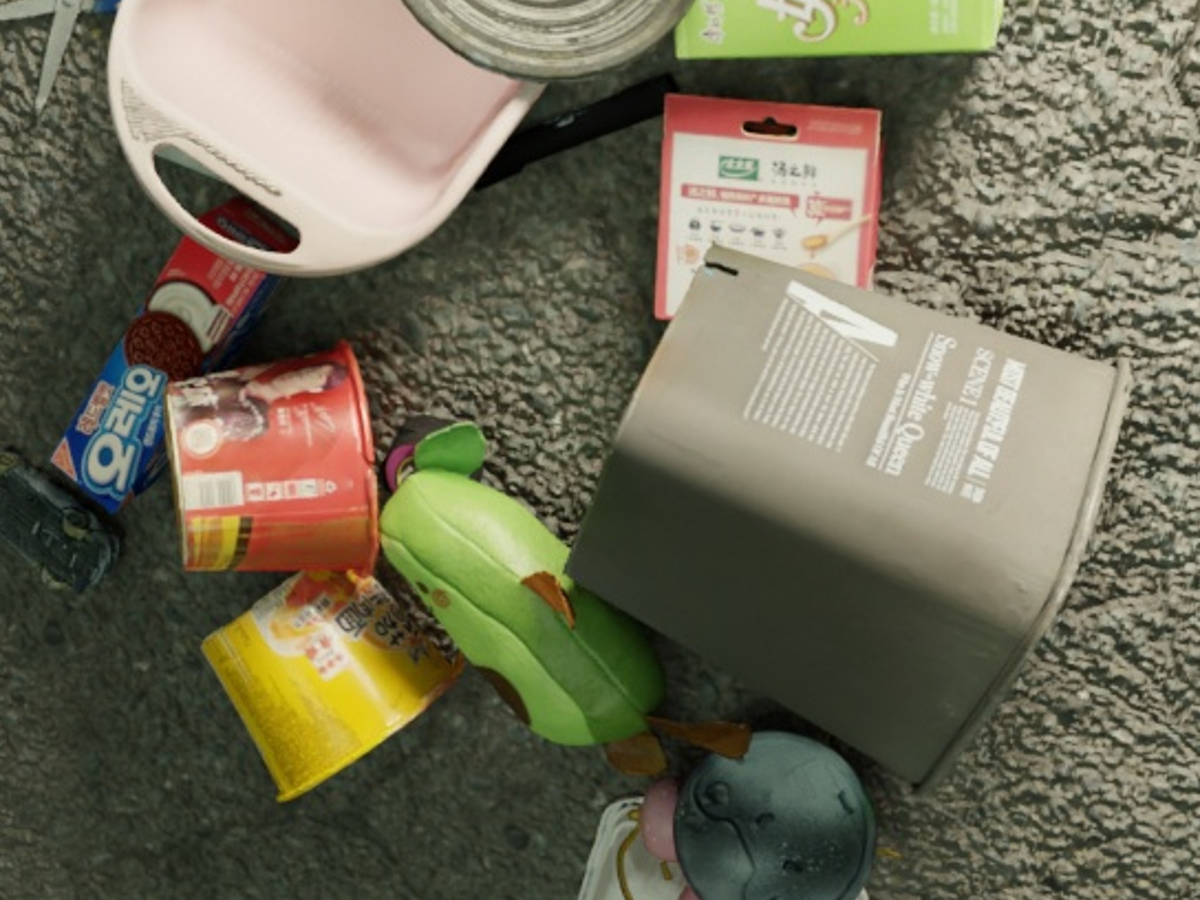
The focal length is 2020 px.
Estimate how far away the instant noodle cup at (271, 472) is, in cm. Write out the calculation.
Opposite edges: (338, 342), (338, 573)
Physical span across the view ≈ 13.3 cm
Span in the image = 573 - 342 = 231 px
Depth = focal length * physical span / span in the image = 2020 * 13.3 / 231 = 116.3 cm
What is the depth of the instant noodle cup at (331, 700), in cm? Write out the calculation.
Opposite edges: (277, 796), (462, 663)
Physical span across the view ≈ 13.9 cm
Span in the image = sqrt((462 - 277)^2 + (796 - 663)^2) = 228 px
Depth = focal length * physical span / span in the image = 2020 * 13.9 / 228 = 123.1 cm
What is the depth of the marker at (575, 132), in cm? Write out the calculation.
Opposite edges: (485, 168), (678, 88)
Physical span across the view ≈ 11.4 cm
Span in the image = sqrt((678 - 485)^2 + (168 - 88)^2) = 209 px
Depth = focal length * physical span / span in the image = 2020 * 11.4 / 209 = 110.2 cm
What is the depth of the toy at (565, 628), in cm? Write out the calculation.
Opposite edges: (426, 418), (730, 758)
Physical span across the view ≈ 25.8 cm
Span in the image = sqrt((730 - 426)^2 + (758 - 418)^2) = 456 px
Depth = focal length * physical span / span in the image = 2020 * 25.8 / 456 = 114.3 cm
